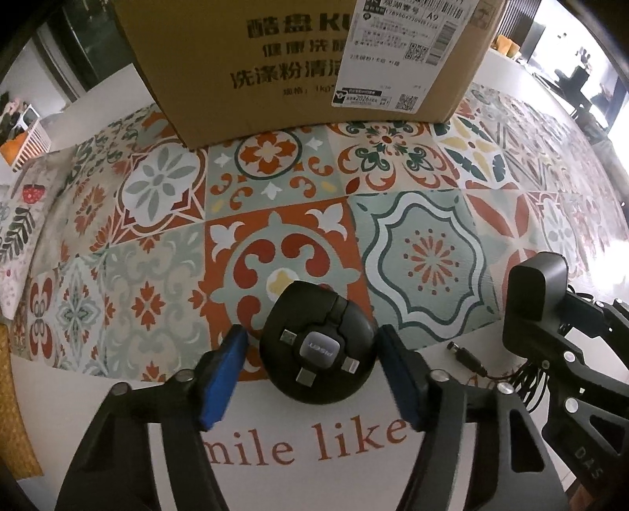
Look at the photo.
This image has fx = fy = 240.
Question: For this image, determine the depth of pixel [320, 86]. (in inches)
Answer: around 5.1 in

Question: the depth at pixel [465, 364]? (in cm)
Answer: around 11.8 cm

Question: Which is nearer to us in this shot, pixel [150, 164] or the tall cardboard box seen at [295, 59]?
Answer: the tall cardboard box seen at [295, 59]

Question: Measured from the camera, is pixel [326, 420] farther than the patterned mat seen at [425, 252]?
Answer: no

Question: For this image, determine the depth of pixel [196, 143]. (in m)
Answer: around 0.157 m

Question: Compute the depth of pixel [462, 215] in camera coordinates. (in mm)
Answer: around 147 mm

